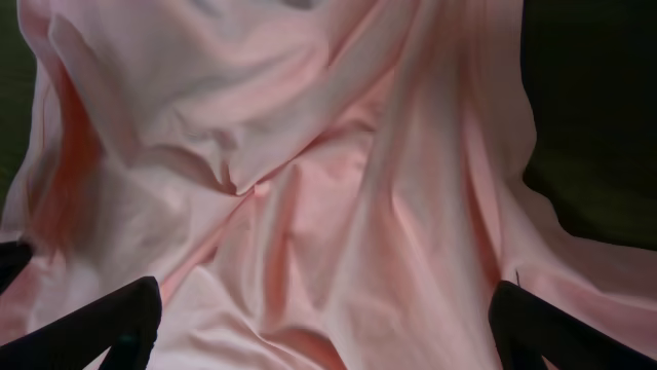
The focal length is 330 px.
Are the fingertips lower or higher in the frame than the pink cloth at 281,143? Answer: lower
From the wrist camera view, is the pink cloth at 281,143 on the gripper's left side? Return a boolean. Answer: true
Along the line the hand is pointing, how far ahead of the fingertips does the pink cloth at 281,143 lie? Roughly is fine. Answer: about 11 centimeters
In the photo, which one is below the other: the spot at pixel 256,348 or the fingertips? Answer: the spot at pixel 256,348
